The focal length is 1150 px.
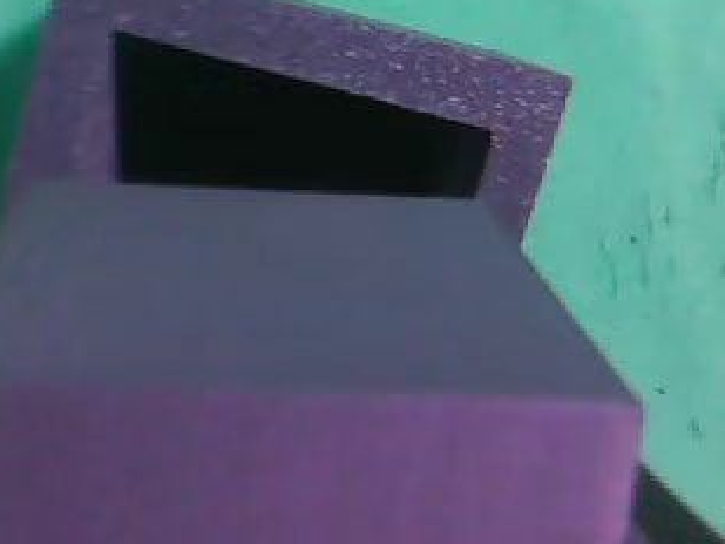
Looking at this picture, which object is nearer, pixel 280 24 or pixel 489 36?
pixel 280 24

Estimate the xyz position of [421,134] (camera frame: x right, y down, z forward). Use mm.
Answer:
(11, -25, 207)

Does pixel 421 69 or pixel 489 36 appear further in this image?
pixel 489 36

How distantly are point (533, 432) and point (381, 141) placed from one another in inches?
5.07

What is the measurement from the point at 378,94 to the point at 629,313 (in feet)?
0.341

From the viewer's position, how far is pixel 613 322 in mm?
267

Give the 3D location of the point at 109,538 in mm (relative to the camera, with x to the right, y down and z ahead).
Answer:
(-19, 20, 86)

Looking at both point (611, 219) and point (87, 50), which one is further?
point (611, 219)

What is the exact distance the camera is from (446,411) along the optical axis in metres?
0.088

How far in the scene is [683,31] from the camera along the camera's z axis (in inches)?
10.09

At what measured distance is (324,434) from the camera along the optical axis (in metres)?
0.087

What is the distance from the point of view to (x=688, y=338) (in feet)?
0.878

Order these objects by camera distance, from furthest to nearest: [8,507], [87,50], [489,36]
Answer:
[489,36] → [87,50] → [8,507]

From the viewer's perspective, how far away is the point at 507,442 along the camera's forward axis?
0.089 meters

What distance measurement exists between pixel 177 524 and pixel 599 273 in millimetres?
190

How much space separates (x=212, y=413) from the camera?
0.085 metres

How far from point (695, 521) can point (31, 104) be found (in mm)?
126

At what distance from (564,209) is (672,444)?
59 mm

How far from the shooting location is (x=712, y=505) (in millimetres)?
275

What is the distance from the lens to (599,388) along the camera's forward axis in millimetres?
92

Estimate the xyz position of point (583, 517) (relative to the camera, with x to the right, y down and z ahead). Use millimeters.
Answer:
(17, 18, 92)

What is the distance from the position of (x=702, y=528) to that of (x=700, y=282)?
0.177m

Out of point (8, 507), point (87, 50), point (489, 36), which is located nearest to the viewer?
point (8, 507)
